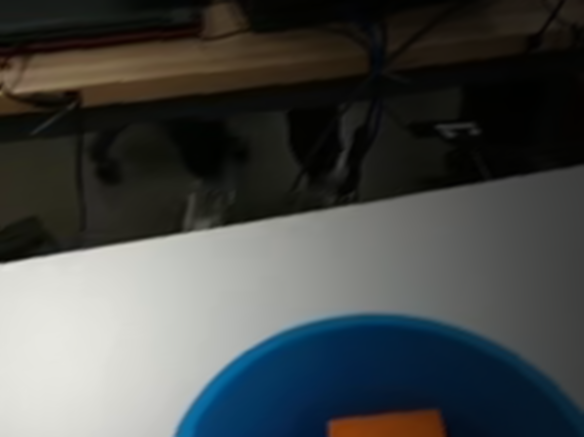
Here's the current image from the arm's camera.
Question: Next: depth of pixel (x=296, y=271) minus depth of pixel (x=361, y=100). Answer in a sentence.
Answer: My estimate is -55.7 centimeters.

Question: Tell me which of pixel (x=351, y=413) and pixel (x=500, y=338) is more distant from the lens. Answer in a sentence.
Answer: Pixel (x=500, y=338) is the farther one.

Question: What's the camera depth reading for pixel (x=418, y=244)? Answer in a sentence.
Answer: That's 51.9 centimeters.

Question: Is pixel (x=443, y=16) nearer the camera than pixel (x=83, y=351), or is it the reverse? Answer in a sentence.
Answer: Pixel (x=83, y=351) sits closer.

